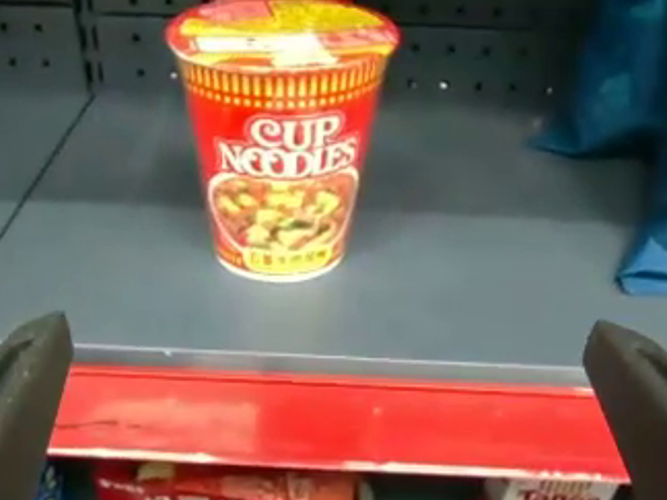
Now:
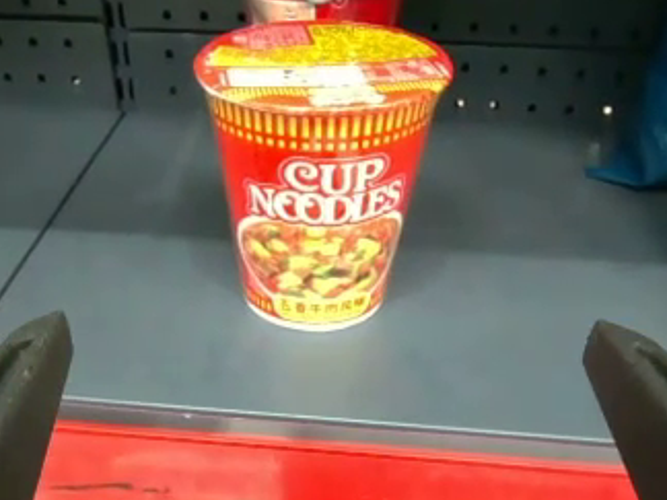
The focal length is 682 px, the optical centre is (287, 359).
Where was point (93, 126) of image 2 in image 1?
[64, 108]
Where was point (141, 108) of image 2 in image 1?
[109, 90]
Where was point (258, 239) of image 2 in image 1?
[227, 195]
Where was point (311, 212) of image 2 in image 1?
[276, 167]
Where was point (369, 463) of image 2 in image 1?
[334, 393]
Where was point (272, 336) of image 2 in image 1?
[243, 287]
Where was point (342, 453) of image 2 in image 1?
[309, 384]
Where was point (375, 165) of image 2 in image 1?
[332, 122]
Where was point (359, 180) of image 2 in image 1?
[318, 135]
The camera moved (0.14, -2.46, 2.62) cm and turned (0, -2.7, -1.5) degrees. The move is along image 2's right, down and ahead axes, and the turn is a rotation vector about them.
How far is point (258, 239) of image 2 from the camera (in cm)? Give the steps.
Same point in image 1: (227, 195)
Lens distortion: small
Without the rotation = (227, 195) rotated by (0, 2.7, 1.5) degrees = (264, 194)
Disparity in y = 194 - 239 = -45 px
Pixels from centre = 194 - 359 = -165 px
Depth = (focal length * move down - pixels from centre * move ahead) / disparity = (682 * (-2.46) - (-165) * 2.62) / (-45) = (-1677.72 - (-432.3)) / (-45) = -1245.42 / (-45) = 27.7 cm
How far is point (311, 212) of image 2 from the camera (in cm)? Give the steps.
Same point in image 1: (276, 167)
Lens distortion: small
Without the rotation = (276, 167) rotated by (0, 2.7, 1.5) degrees = (313, 167)
Disparity in y = 167 - 212 = -45 px
Pixels from centre = 167 - 359 = -192 px
Depth = (focal length * move down - pixels from centre * move ahead) / disparity = (682 * (-2.46) - (-192) * 2.62) / (-45) = (-1677.72 - (-503.04)) / (-45) = -1174.68 / (-45) = 26.1 cm
